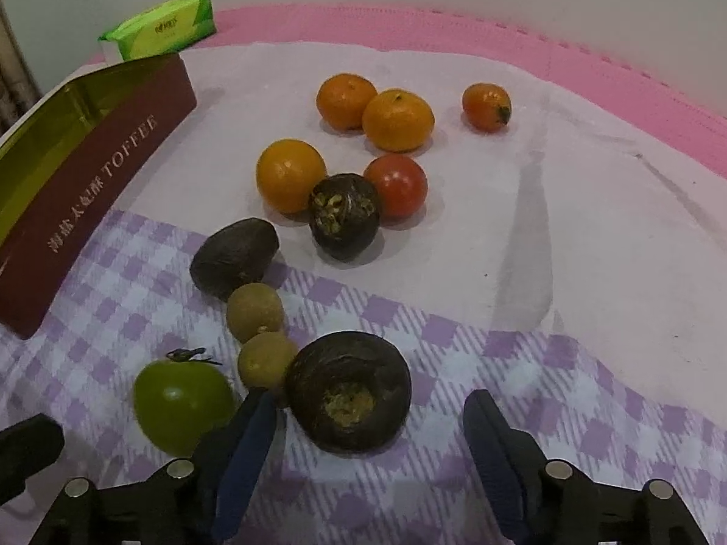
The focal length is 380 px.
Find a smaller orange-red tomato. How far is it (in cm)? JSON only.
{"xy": [398, 177], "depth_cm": 16.0}
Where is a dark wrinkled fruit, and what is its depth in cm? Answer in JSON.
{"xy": [232, 257], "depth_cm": 13.9}
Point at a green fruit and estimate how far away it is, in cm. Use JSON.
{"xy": [182, 397], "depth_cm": 10.5}
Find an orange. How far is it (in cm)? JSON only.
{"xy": [398, 119], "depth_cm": 18.5}
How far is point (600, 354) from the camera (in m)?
0.137
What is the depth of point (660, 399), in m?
0.125
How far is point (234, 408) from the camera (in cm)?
11.9
